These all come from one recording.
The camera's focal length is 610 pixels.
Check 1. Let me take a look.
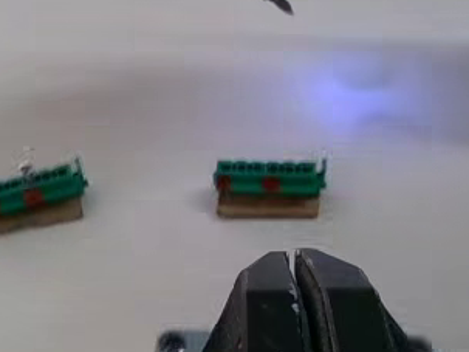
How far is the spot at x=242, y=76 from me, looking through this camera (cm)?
33.4
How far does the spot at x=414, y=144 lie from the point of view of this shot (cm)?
29.8
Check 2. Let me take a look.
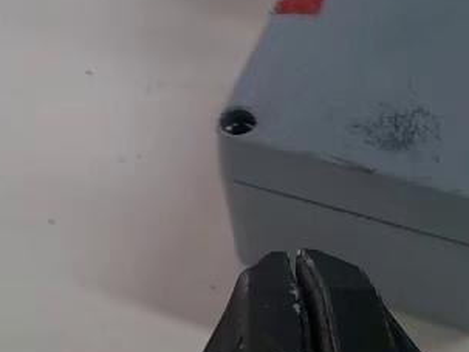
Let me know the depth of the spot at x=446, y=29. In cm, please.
13.8
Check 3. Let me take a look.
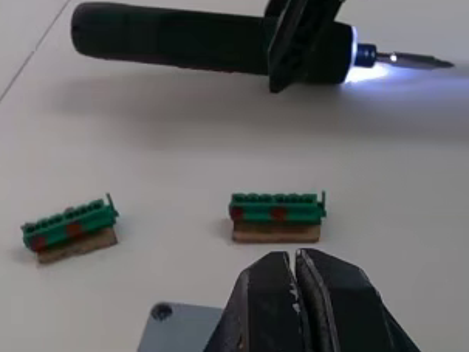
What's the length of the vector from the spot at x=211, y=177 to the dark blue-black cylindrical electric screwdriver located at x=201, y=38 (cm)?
8.4
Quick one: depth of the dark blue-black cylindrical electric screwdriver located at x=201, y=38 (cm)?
36.1
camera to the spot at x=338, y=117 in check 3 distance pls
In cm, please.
37.0
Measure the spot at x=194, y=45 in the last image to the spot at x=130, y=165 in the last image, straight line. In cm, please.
7.9
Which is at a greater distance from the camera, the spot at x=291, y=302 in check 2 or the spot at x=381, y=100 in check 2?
spot at x=381, y=100 in check 2
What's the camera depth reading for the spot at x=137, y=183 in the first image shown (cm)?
28.2
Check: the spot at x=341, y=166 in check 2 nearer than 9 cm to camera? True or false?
false
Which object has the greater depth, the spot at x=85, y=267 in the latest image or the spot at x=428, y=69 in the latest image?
spot at x=428, y=69 in the latest image
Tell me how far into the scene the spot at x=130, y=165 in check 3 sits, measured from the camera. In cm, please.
35.1
